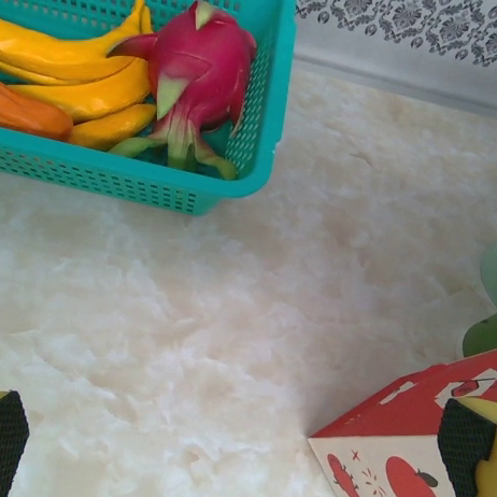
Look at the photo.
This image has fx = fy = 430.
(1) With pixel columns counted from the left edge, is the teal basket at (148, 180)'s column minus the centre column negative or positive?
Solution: negative
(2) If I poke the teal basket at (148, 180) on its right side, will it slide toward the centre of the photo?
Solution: no
